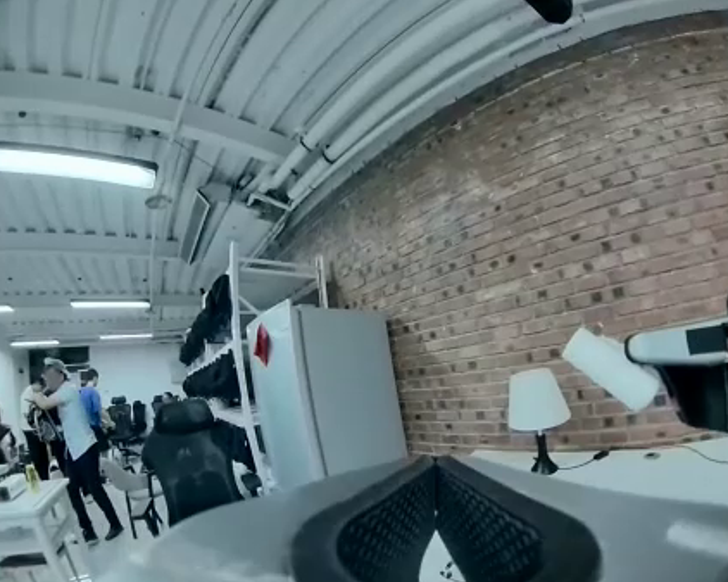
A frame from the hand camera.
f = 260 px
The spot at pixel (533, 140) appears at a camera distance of 35.2 in.
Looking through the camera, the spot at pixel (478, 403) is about 39.1 in away.
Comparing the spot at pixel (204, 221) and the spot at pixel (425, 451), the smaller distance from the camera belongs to the spot at pixel (425, 451).
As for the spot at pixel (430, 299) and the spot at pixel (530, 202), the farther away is the spot at pixel (430, 299).
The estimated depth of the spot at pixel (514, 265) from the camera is 36.8 in.
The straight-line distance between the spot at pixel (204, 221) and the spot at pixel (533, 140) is 95.9 in.
